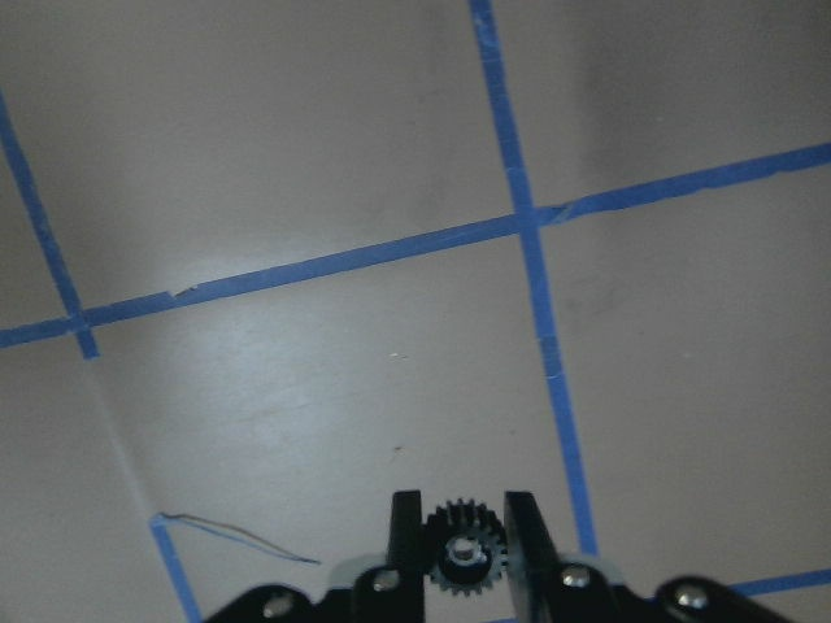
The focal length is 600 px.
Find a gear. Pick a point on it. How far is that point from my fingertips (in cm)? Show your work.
Where the fingertips would meet: pixel (462, 528), depth ≈ 16.0 cm
Gear: pixel (465, 532), depth ≈ 14.4 cm
Ahead = object depth − fingertip depth = 14.4 − 16.0 = -1.6 cm
Right of the fingertips ≈ -0.1 cm
Down from the fingertips ≈ -0.5 cm
Distance = √(ahead² + right² + down²) = √((-1.6)² + (-0.1)² + (-0.5)²) = 1.7 cm
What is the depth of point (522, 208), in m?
0.302
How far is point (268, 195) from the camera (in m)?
0.306
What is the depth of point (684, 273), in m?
0.307
